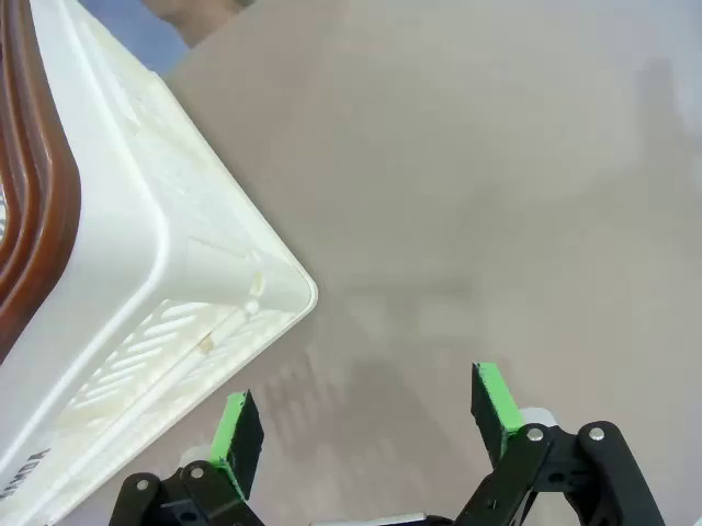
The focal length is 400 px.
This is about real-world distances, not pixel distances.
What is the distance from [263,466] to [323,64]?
0.985 feet

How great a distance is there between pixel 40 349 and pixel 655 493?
361mm

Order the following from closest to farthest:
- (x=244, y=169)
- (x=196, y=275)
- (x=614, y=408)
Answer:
(x=196, y=275)
(x=614, y=408)
(x=244, y=169)

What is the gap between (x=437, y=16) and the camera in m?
0.273

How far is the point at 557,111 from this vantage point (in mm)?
249

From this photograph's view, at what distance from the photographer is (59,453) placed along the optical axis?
0.474ft

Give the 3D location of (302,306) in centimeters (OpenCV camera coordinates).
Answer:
(-3.0, 2.2, 23.6)

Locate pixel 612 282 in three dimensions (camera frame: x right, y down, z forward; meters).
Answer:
(0.175, 0.008, 0.229)

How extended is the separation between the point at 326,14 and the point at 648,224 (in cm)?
30.3

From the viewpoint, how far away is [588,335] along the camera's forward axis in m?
0.228

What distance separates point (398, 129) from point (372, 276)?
0.342ft

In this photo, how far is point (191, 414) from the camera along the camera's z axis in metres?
0.259

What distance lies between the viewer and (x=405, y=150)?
262 mm

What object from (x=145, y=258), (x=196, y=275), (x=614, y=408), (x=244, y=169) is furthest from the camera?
(x=244, y=169)

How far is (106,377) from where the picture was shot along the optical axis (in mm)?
114

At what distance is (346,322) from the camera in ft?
0.830

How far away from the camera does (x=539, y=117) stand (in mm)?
251

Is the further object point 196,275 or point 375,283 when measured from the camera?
point 375,283

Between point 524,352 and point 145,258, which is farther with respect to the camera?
point 524,352

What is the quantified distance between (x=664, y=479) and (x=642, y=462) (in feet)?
0.103

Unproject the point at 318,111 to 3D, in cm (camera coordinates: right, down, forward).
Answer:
(-2.5, -11.6, 27.6)

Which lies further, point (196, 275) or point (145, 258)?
point (196, 275)

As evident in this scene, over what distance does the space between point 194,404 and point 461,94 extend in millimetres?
287
